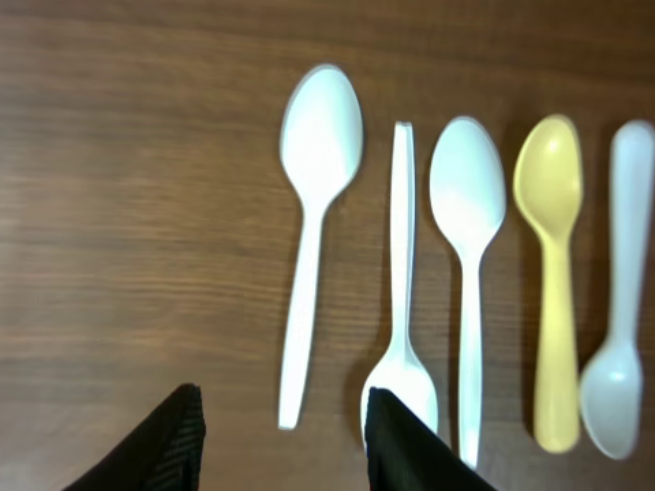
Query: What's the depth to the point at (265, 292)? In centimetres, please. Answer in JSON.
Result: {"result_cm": 20.3}
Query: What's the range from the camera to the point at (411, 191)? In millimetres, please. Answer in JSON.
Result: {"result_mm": 213}
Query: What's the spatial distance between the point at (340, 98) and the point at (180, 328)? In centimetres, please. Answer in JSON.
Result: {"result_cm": 12.7}
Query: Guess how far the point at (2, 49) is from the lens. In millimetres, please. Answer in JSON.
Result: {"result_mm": 178}
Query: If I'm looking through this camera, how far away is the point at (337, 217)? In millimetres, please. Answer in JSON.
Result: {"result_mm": 208}
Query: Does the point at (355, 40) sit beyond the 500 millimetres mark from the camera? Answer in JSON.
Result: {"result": false}
